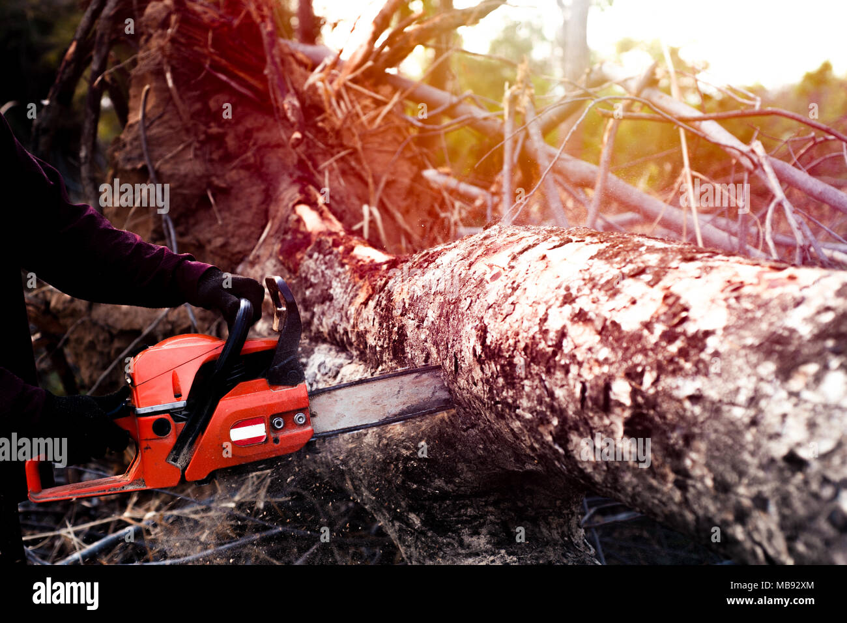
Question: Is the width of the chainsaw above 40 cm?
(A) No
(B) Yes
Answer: A

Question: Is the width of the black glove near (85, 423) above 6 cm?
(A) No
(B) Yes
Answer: B

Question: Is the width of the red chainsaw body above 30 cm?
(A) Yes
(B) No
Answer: B

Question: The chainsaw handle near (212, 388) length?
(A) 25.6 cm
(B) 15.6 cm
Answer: A

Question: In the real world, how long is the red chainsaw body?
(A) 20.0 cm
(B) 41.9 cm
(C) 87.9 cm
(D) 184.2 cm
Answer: B

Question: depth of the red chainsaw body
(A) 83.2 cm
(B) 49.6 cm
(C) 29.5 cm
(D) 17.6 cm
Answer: A

